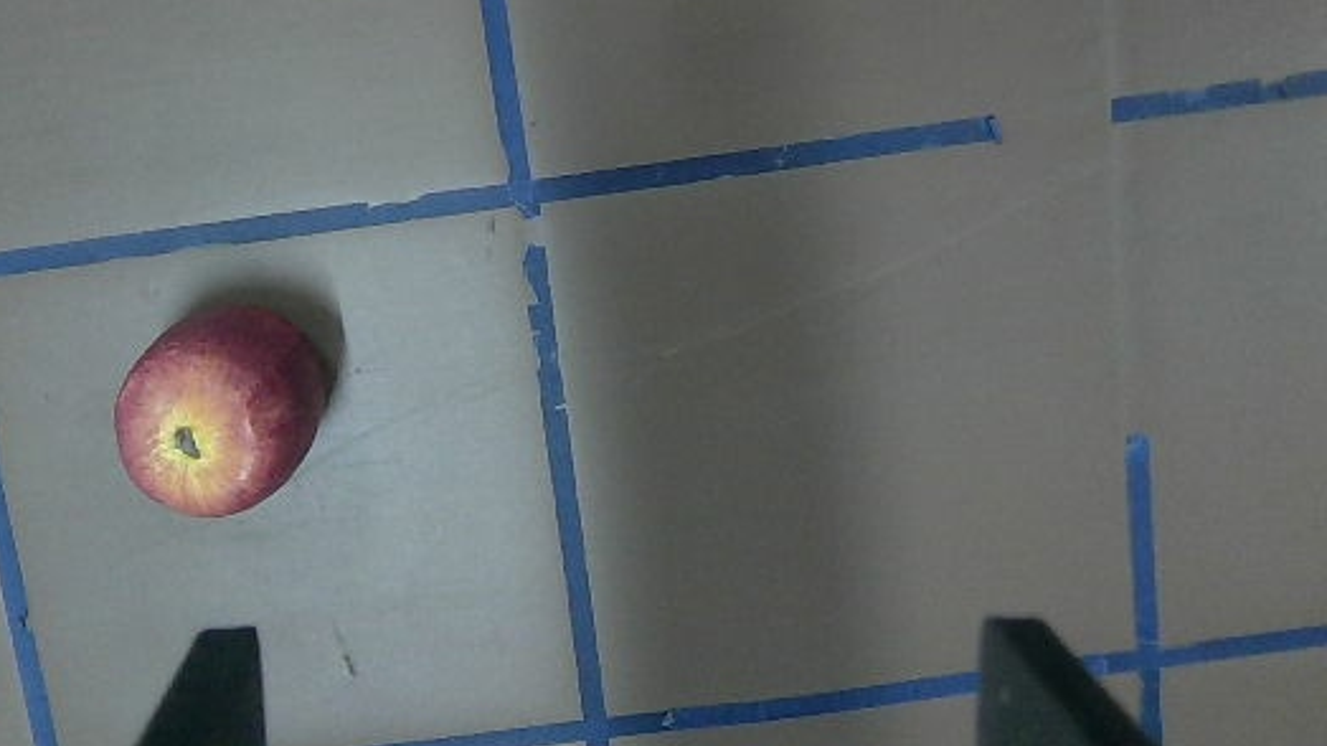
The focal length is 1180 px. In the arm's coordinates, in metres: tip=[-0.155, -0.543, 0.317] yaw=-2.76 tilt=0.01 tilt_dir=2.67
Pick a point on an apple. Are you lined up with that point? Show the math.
Apple: at (219, 409)
Spot straight below the gripper: (554, 271)
Offset right in the picture: about -0.123 m
Offset up in the picture: about -0.038 m
Picture right, in the arm's axes = (cos(yaw), sin(yaw)) = (cos(-2.76), sin(-2.76)) = (-0.928, -0.372)
Picture up, in the arm's axes = (-sin(yaw), cos(yaw)) = (0.372, -0.928)
Move = offset right * picture right + offset up * picture up = -0.123 * (-0.928, -0.372) + (-0.038) * (0.372, -0.928) = (0.100, 0.081) m
New position = tip + move = (-0.155, -0.543) + (0.100, 0.081) = (-0.055, -0.462) m
Distance to move = sqrt(0.100^2 + 0.081^2) = 0.129 m
Lined up (within 0.02 m)? 0.129 >= 0.02, so no
